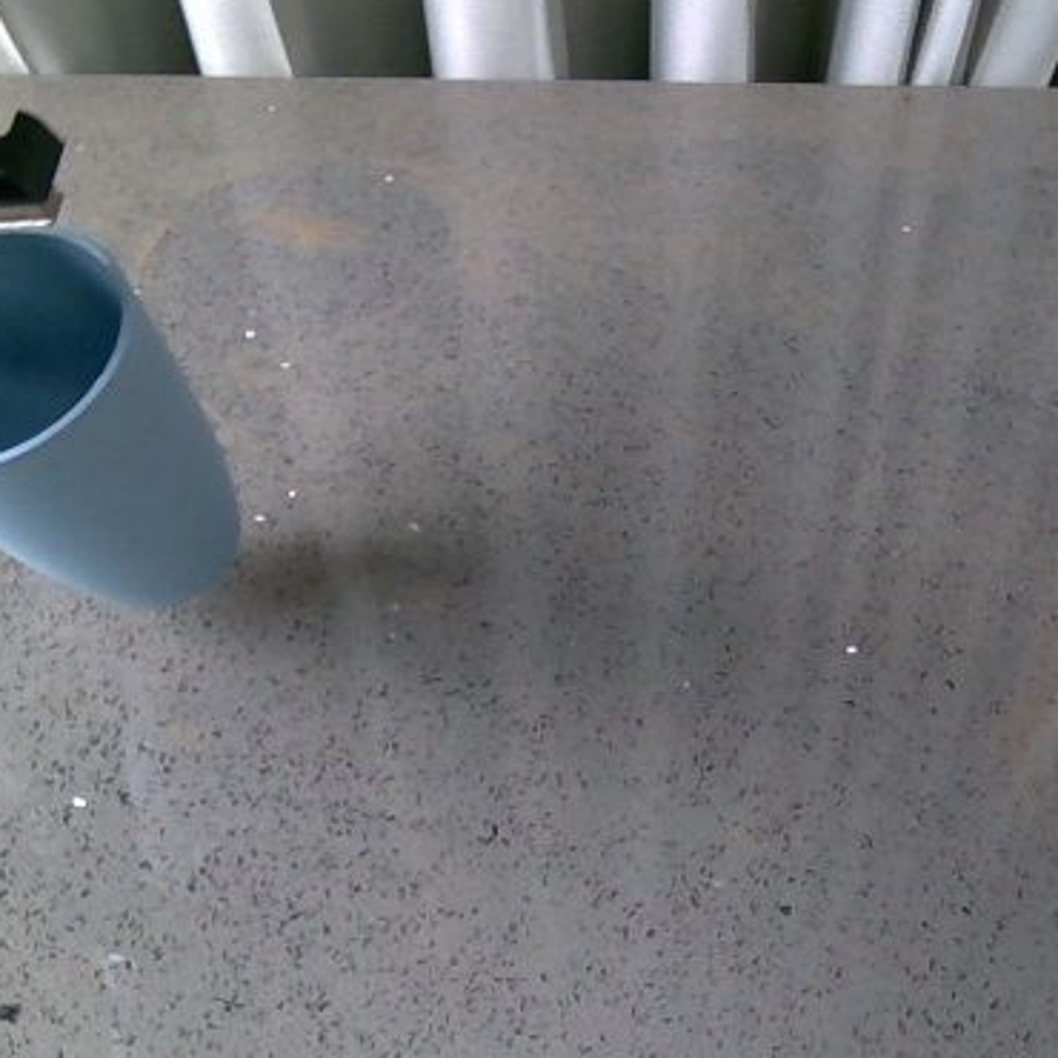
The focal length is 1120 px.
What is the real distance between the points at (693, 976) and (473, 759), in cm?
9.7
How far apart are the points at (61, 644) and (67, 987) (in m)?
0.128
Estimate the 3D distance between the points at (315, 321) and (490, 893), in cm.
29.2
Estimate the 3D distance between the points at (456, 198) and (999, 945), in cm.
44.3
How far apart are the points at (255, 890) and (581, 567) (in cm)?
15.8
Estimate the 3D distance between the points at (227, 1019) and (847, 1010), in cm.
16.9
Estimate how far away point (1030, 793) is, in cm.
35.3
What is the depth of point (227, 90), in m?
0.644
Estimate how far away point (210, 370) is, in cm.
48.3
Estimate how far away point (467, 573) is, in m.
0.406
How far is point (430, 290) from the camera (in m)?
0.520
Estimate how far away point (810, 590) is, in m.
0.405
